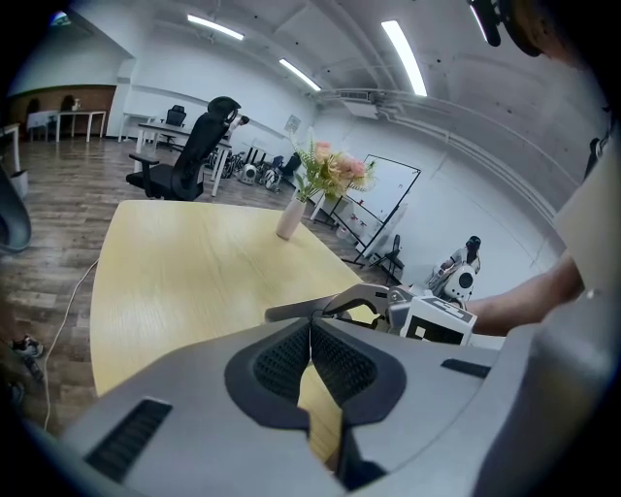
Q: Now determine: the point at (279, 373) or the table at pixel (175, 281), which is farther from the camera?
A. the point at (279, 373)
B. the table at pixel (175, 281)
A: B
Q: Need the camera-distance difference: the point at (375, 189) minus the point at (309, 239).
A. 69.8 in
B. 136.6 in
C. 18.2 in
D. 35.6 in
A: A
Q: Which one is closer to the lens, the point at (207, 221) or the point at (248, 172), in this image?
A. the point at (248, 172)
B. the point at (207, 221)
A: B
